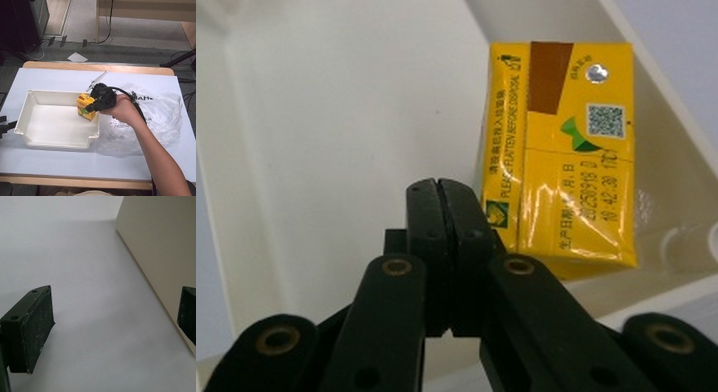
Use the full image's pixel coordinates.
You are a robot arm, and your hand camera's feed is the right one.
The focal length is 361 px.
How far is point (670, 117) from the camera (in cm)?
12.3
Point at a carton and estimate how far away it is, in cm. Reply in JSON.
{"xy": [563, 158], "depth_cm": 9.3}
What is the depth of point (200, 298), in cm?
21.2
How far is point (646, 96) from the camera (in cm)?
13.0
